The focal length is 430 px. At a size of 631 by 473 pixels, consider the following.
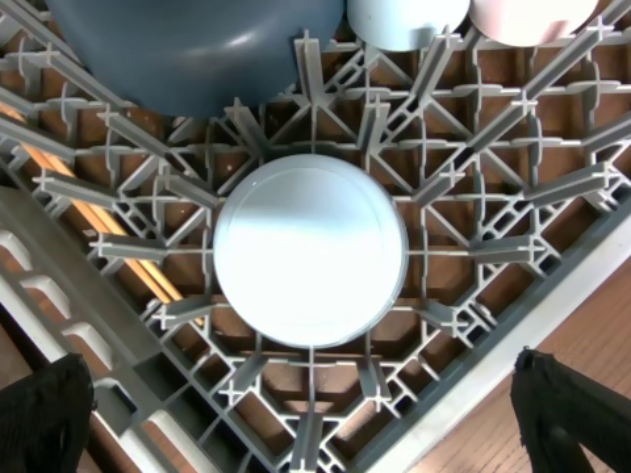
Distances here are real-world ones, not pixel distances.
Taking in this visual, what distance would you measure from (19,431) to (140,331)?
0.766ft

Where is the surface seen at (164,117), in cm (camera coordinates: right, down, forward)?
(-11.2, -8.8, 30.9)

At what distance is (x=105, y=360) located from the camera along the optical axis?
0.242 m

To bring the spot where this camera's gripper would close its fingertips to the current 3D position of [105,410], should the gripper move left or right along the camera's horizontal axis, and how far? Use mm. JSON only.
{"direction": "left", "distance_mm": 105}

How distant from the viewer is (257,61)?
238mm

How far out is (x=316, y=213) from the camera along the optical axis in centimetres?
22.0

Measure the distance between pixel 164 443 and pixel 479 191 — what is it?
0.255 meters

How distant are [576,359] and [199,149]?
0.986ft

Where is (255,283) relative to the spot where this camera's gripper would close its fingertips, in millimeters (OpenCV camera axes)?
(-26, -10, 127)

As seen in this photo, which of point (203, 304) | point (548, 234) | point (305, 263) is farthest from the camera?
point (548, 234)

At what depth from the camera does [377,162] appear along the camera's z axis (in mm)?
300

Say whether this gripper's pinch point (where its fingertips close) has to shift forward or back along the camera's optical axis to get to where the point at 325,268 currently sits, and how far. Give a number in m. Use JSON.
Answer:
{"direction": "forward", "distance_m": 0.125}

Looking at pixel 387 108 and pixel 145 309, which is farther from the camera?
pixel 145 309

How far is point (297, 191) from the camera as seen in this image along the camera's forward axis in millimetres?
221

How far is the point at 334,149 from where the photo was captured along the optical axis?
30.1 centimetres

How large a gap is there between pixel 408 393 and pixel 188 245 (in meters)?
0.185

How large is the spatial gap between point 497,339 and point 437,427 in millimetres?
68

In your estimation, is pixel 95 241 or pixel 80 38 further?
pixel 95 241

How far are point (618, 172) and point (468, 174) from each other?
0.092 metres

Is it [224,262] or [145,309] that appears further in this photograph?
[145,309]

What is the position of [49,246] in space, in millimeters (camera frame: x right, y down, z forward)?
(-183, 7, 282)

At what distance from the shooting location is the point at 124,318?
285 millimetres

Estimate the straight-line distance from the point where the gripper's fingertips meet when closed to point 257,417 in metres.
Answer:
0.227

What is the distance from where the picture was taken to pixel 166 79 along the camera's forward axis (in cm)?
23.6

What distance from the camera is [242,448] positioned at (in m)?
0.290

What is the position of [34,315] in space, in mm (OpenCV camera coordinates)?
(-152, 43, 221)

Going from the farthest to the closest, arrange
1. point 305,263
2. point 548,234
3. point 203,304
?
point 548,234 > point 203,304 > point 305,263
